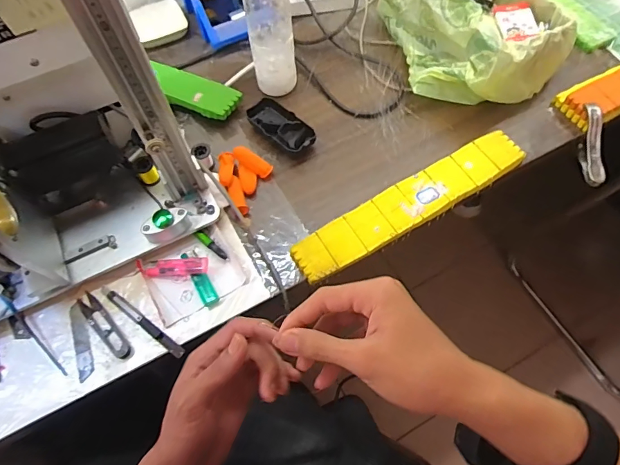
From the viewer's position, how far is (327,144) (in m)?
0.629

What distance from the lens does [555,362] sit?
1135 mm

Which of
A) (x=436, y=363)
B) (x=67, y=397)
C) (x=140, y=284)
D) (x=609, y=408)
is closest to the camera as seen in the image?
(x=436, y=363)

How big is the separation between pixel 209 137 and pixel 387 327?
475mm

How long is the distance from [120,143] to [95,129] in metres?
0.098

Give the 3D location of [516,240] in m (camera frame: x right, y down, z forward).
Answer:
(0.596, 0.023, 1.221)

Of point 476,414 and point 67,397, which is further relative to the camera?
point 67,397

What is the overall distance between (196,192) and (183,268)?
0.360ft

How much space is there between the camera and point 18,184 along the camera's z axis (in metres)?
0.486

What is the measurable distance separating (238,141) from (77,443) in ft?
1.491

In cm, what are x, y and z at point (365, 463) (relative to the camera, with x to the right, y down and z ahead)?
(6.9, 28.9, 52.8)

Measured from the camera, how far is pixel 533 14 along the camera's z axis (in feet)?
2.056

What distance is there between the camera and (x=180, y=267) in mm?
530

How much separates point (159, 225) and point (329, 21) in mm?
476

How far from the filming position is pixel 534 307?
1188mm

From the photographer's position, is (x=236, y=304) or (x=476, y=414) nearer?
(x=476, y=414)

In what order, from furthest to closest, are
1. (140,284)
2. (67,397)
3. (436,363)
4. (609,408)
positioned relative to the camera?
(609,408) > (140,284) > (67,397) > (436,363)

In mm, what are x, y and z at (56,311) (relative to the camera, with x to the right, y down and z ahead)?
(-312, 98, 521)

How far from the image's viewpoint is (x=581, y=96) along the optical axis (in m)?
0.613

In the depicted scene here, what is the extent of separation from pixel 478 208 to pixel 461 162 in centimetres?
77.9

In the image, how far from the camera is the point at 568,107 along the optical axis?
62.2 cm

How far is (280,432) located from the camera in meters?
0.540

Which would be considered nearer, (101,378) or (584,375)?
(101,378)
